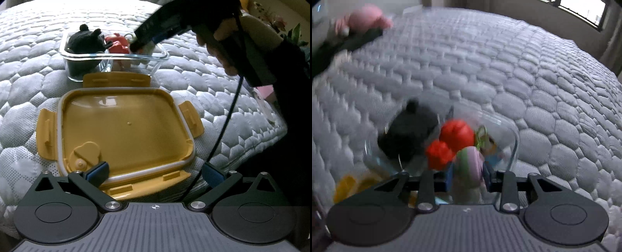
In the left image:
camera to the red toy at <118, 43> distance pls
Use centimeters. around 21.6 cm
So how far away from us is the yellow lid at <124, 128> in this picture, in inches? around 7.1 in
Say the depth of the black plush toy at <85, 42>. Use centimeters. around 17.1 cm
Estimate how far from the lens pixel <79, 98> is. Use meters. around 0.180 m
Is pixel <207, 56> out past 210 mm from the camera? yes
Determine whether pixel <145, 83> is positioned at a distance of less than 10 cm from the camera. no
